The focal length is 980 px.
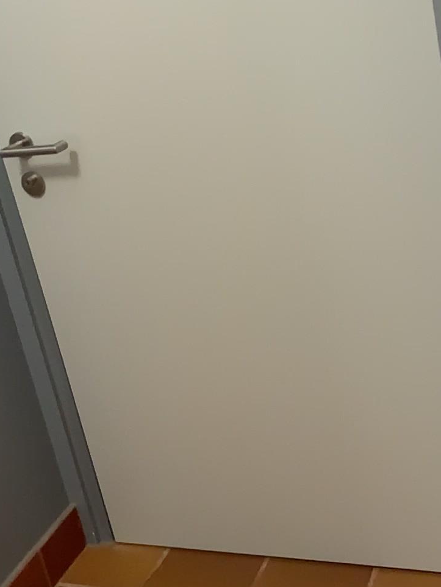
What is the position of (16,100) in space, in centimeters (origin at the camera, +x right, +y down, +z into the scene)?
(-42, -39, 198)

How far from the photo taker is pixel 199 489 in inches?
88.5

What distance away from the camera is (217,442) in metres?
2.16

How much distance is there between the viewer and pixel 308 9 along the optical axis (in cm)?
163

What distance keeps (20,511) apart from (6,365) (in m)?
0.33

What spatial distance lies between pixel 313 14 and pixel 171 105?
0.34 meters

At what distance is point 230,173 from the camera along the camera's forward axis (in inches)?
72.7

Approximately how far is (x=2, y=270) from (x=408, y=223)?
921mm

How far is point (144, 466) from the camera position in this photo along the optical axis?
228cm

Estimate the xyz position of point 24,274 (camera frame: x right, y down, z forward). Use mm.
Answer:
(-424, -44, 2162)

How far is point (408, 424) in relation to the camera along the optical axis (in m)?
1.93

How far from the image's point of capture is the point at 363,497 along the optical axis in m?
2.06

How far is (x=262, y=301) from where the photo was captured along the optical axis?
1.95 m

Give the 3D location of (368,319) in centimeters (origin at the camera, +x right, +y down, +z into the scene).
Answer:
(28, 5, 187)

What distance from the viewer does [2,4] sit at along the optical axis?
6.18ft
